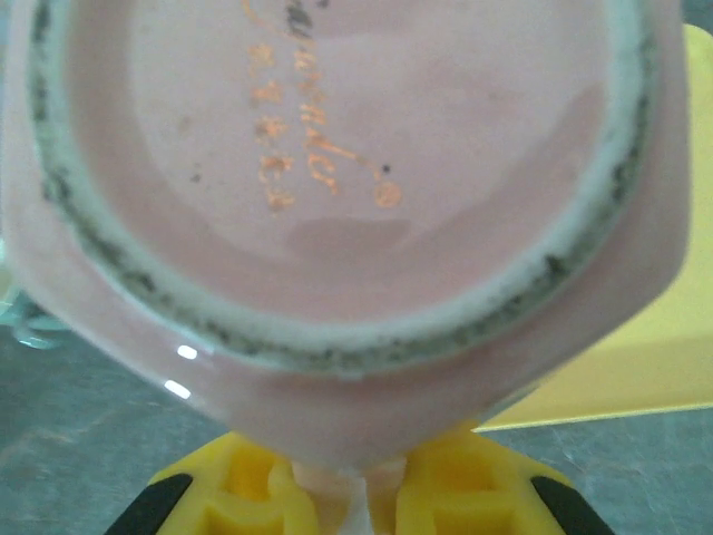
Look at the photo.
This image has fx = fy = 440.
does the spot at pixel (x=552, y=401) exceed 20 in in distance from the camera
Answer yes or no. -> no
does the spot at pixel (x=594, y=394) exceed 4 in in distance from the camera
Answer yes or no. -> yes
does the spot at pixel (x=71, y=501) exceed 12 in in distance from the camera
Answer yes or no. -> yes
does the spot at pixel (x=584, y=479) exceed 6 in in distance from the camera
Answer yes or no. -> yes
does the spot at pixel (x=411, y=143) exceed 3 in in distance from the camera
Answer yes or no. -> no
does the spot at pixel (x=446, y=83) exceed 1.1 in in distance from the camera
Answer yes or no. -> yes
